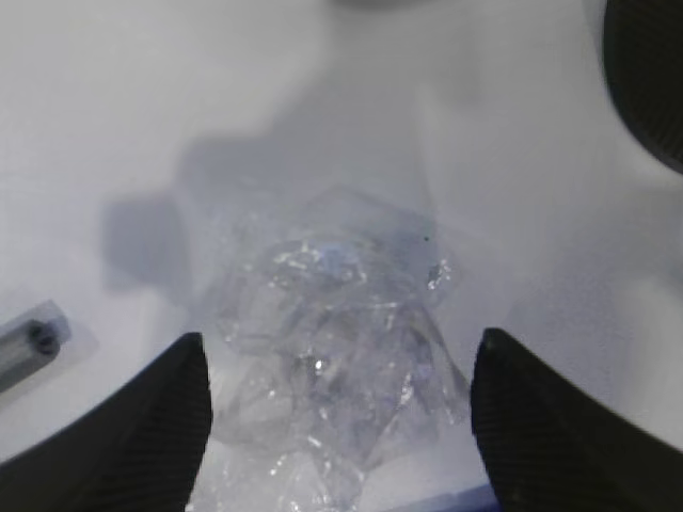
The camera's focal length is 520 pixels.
So how far away from us is point (x=360, y=195) in this picture, in cm? Round it. Spell it out. Answer: Fourteen centimetres.
So how far away from us is point (x=51, y=469) in this picture, in cm? Round it. Spell it out. Answer: Seven centimetres.
So how far away from us is point (x=613, y=132) in this picture, in cm? Round it. Spell it out. Answer: Fourteen centimetres.
So how far away from us is point (x=112, y=332) in this picture, in cm? Round it. Spell it out. Answer: Fourteen centimetres.
So how far away from us is point (x=414, y=66) in this picture, in cm? Round it. Spell it out. Answer: Fourteen centimetres.
So how far away from us is point (x=388, y=154) in this picture, in cm? Round it. Spell it out. Answer: Fourteen centimetres.
